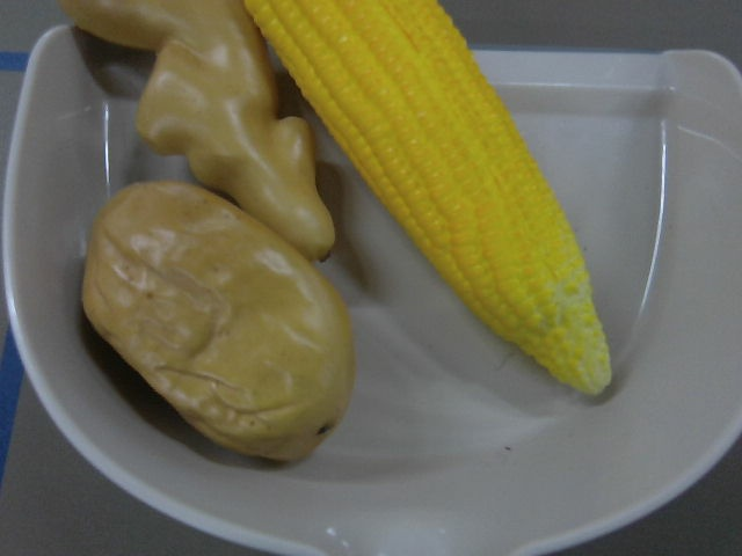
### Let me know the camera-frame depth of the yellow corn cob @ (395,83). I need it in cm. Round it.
It's about 17 cm away.

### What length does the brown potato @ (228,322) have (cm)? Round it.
It comes to about 9 cm.

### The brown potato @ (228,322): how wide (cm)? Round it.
I'd say 5 cm.

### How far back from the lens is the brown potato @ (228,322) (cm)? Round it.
The camera is 14 cm from the brown potato @ (228,322).

